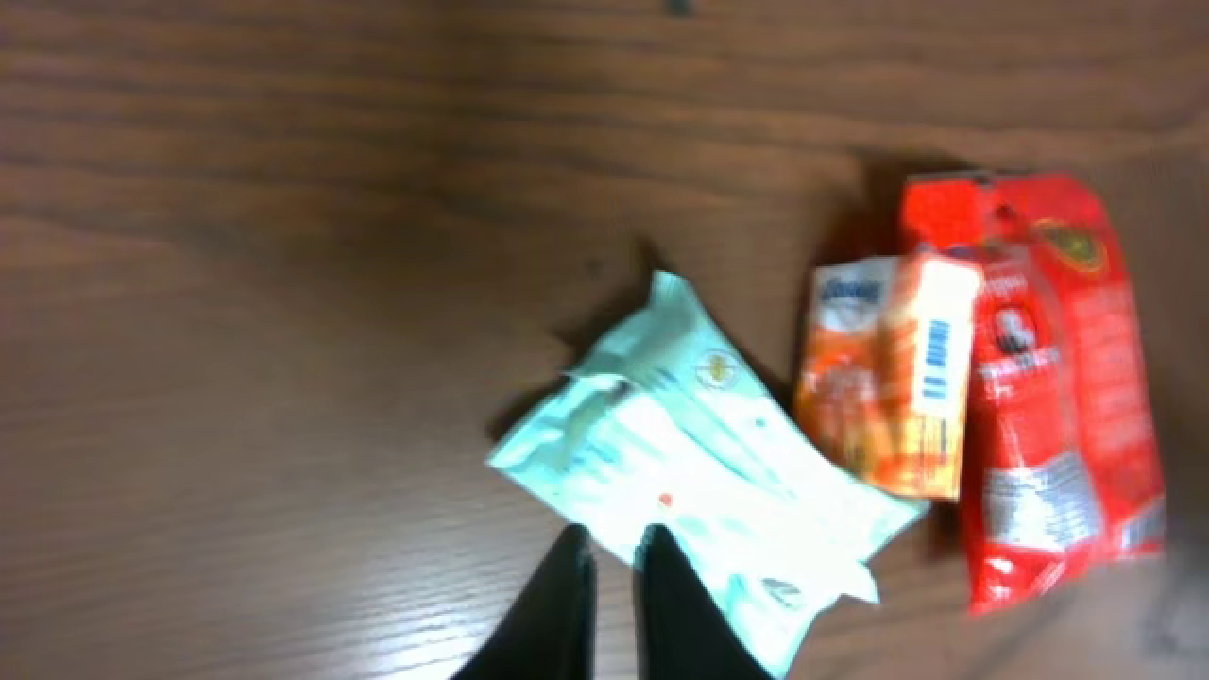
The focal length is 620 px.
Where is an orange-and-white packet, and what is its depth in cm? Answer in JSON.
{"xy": [879, 405], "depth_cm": 19.2}
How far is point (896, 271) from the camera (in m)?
0.190
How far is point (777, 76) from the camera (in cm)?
23.2
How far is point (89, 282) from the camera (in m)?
0.174
